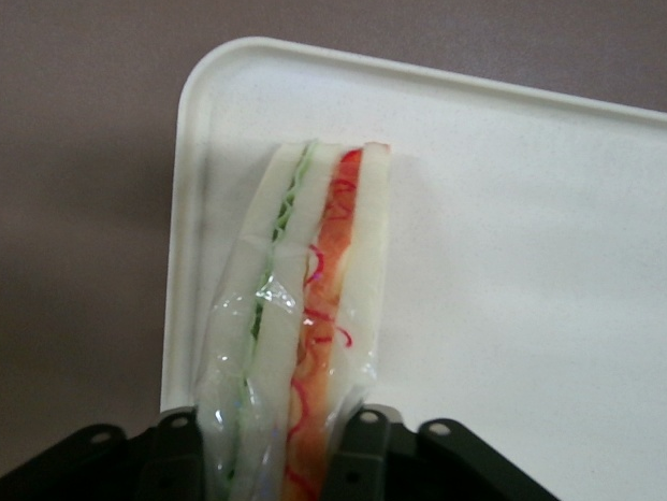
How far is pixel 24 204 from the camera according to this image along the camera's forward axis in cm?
20.1

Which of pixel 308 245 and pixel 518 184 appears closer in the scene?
pixel 308 245

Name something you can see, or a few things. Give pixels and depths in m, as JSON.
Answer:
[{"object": "sandwich", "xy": [302, 312], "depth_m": 0.117}]

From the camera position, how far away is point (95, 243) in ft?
0.674

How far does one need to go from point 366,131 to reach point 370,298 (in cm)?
9.6

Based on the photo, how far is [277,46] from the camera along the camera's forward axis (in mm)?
183

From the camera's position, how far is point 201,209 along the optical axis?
199 millimetres

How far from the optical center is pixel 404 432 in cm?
11.4

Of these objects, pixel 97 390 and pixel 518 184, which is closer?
pixel 518 184

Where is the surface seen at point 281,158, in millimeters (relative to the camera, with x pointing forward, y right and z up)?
(169, -21, 37)

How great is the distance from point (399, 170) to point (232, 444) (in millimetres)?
138

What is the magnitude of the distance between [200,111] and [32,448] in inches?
8.27

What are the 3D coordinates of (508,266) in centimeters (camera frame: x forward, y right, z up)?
(20.7, 8.8, -0.8)

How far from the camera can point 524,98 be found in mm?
189

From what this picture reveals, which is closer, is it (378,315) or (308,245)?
(308,245)

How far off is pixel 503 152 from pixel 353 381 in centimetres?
13.7

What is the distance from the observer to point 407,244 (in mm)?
204

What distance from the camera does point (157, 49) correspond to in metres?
0.184
